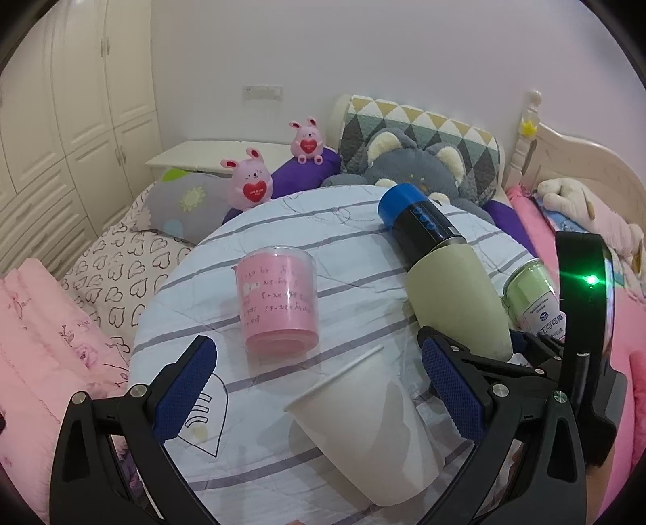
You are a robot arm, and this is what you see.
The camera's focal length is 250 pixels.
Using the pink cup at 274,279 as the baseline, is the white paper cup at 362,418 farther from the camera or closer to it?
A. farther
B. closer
B.
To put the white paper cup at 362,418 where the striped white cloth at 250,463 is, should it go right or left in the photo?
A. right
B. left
B.
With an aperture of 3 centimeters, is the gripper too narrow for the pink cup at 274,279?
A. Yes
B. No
A.
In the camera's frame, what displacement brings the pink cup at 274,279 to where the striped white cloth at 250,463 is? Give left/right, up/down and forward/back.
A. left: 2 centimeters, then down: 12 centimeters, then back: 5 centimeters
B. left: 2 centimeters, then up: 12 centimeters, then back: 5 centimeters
A.
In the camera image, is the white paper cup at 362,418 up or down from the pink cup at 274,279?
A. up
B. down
B.
